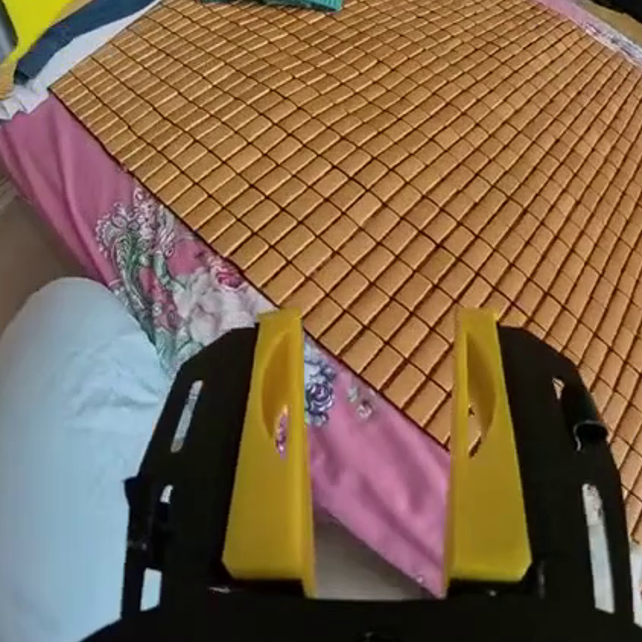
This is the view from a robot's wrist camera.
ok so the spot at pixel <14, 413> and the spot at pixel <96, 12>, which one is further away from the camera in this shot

The spot at pixel <96, 12>

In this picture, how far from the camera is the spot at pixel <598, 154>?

49.0 cm

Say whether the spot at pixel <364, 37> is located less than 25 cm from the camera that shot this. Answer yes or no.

No

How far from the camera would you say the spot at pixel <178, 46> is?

53.3 cm

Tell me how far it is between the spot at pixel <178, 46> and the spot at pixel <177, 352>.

45.1 cm

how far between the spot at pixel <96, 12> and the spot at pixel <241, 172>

39.9 cm

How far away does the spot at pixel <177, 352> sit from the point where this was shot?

39.8 cm

